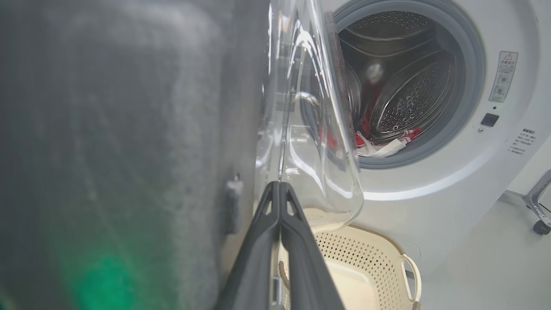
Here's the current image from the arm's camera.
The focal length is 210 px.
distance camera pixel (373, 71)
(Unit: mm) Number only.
428
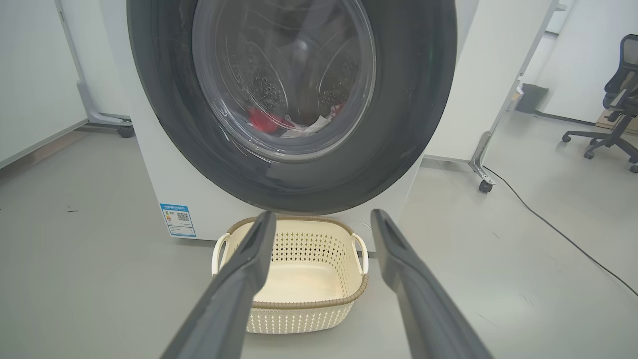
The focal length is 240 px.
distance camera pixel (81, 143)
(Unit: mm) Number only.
992
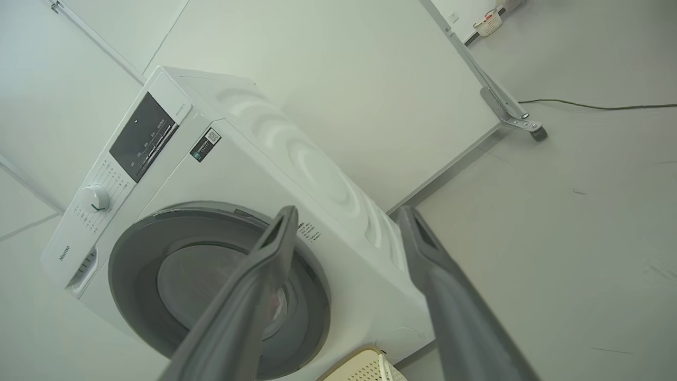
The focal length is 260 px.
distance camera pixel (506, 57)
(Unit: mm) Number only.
1674
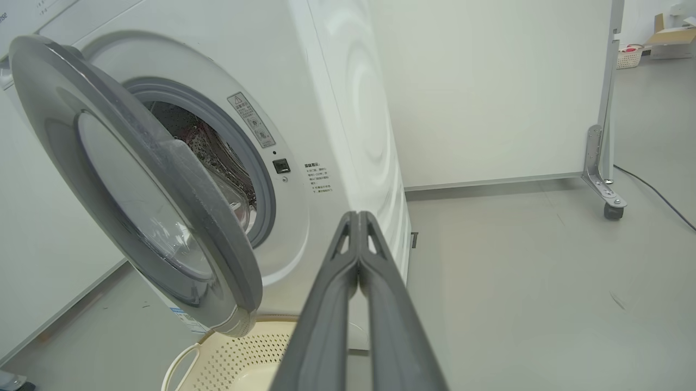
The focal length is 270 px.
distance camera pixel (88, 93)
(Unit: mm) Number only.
218
